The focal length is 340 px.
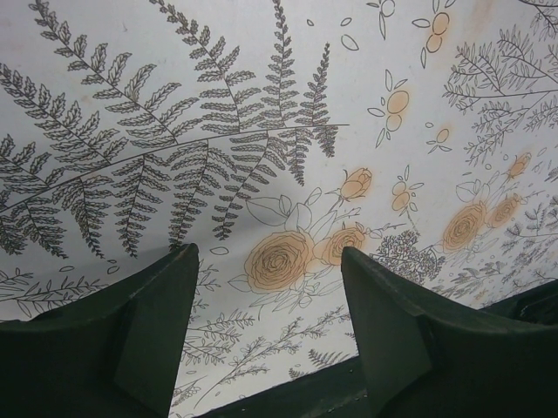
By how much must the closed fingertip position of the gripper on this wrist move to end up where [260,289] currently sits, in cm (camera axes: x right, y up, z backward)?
(-0.5, -2.4, -3.6)

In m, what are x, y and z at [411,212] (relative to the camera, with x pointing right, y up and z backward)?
(0.085, 0.000, -0.208)

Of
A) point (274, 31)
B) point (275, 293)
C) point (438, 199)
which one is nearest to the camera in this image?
point (274, 31)

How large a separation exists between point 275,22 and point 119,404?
0.412 ft

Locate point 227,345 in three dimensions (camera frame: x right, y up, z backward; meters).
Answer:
(-0.026, -0.077, -0.197)

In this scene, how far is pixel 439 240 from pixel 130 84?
21.5 cm

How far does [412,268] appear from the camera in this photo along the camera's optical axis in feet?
0.787

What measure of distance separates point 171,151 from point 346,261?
8.3cm

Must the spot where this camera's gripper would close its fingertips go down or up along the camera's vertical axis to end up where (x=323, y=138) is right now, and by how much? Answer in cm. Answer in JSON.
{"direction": "up", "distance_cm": 5.1}

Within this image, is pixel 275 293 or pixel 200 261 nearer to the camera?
pixel 200 261

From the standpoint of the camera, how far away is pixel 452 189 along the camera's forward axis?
21.4 centimetres

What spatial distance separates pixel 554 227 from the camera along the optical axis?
0.309 metres

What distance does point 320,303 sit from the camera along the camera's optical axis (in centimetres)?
21.5

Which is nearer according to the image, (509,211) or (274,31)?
(274,31)

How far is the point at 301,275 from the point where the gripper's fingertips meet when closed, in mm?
51

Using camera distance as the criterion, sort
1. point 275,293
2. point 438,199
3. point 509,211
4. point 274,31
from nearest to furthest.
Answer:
point 274,31 < point 275,293 < point 438,199 < point 509,211

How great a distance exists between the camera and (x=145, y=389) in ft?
0.299

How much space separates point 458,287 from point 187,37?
0.921ft

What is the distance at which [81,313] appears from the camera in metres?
0.076

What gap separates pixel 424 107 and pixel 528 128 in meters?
0.099

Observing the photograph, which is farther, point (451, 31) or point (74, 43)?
point (451, 31)

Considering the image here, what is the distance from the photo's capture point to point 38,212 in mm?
119

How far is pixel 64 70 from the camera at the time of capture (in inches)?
4.03

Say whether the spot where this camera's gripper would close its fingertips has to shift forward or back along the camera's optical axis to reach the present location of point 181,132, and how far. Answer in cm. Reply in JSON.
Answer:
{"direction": "back", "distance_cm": 2.3}

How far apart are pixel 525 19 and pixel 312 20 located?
0.123m

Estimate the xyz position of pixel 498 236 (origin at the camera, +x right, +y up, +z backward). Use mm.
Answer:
(181, -19, -271)

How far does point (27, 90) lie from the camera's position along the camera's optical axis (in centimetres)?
10.1
